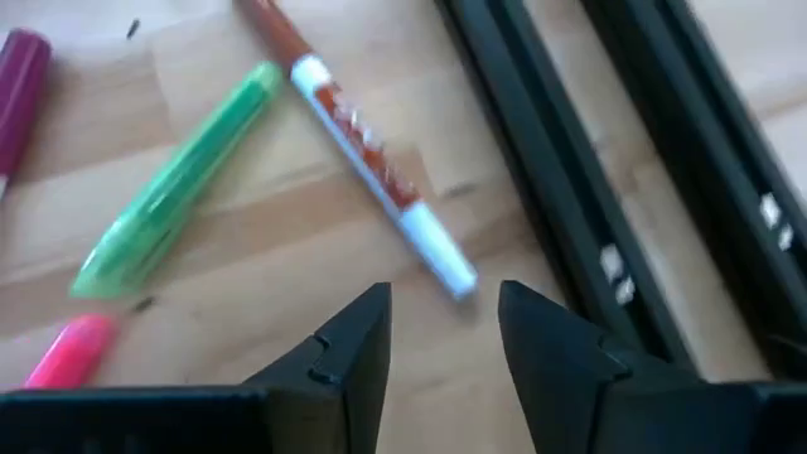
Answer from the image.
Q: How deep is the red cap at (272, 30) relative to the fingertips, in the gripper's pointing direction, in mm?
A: Approximately 59 mm
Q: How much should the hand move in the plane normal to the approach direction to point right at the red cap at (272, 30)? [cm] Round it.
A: Left: 6 cm; up: 7 cm
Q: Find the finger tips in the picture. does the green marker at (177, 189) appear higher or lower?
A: Higher
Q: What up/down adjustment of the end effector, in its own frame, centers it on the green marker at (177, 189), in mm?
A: Up: 24 mm
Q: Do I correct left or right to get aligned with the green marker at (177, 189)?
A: Left
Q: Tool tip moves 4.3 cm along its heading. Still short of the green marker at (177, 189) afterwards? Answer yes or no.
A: No
